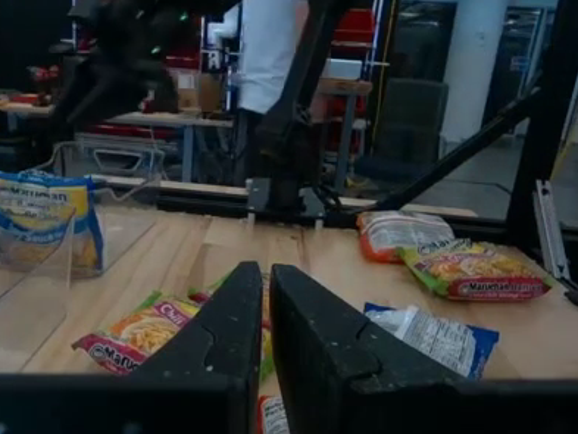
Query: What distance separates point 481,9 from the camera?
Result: 464 cm
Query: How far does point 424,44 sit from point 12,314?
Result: 483 cm
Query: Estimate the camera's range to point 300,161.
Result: 75 cm
